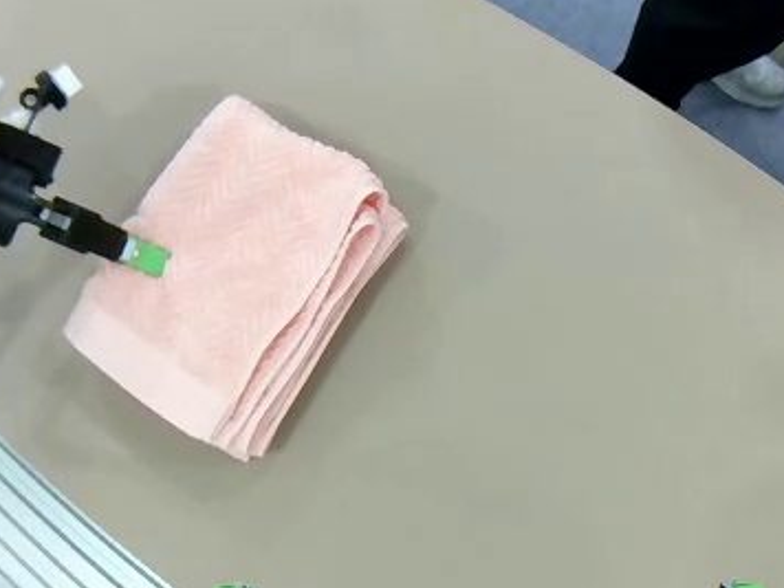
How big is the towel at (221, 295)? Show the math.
Actual span ≈ 25.3 cm
Edge pixels: (149, 409), (319, 144)
Span in pixels = sqrt((319 - 149)^2 + (409 - 144)^2) = 315 px
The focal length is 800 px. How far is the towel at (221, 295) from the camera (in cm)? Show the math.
Depth = focal length * actual span / span in pixels = 800 * 25.3 / 315 = 64.3 cm
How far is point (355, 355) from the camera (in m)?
0.666
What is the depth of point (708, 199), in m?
0.671
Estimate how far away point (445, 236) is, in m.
0.674
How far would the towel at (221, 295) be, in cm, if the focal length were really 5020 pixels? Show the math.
Depth = focal length * actual span / span in pixels = 5020 * 25.3 / 315 = 403.2 cm
